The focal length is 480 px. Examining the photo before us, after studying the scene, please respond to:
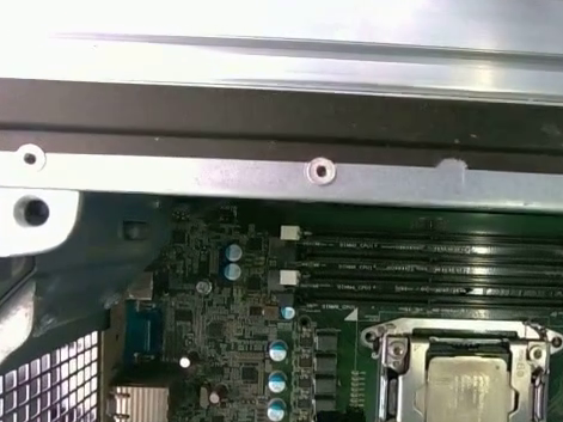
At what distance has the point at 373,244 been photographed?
22.7cm

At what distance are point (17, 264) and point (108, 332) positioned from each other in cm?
11.5

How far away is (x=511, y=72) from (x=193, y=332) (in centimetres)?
21.8

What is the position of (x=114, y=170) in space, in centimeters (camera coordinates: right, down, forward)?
(-2.8, -0.7, 8.3)

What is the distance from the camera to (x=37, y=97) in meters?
0.083

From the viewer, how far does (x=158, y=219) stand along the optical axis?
0.173 m

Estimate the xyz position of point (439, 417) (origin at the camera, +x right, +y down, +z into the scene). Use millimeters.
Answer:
(75, 99, 216)

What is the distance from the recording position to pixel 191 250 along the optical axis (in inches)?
9.11

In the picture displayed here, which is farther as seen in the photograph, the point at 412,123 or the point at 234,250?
the point at 234,250

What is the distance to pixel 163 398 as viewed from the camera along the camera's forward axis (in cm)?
19.9

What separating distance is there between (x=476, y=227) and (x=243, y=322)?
12.3cm

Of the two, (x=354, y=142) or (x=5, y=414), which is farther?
(x=5, y=414)

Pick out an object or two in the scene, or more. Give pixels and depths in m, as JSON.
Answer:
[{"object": "processor chip", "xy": [467, 402], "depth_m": 0.215}]

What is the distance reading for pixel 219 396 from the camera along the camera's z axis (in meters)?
0.217

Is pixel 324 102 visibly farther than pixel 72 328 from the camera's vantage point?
No

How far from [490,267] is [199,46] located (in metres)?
0.190

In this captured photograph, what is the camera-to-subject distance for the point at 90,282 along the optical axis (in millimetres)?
137

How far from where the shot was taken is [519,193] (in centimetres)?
8.1
